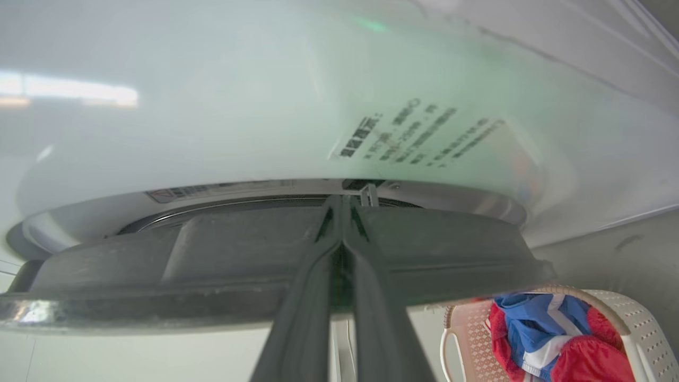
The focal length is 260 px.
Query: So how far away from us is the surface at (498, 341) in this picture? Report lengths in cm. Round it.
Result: 45 centimetres
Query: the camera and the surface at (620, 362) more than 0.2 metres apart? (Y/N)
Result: Y
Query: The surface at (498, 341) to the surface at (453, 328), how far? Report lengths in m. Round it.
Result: 0.08 metres
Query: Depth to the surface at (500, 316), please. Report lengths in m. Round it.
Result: 0.47 metres
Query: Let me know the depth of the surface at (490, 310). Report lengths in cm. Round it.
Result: 51 centimetres
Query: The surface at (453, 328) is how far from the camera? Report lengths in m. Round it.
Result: 0.51 metres
